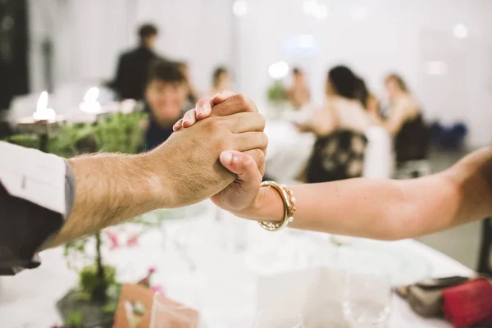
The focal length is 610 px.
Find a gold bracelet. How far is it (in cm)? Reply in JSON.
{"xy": [287, 207], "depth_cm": 79.3}
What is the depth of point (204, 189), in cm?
71.5
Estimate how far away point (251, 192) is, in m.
0.75
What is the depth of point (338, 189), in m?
0.83
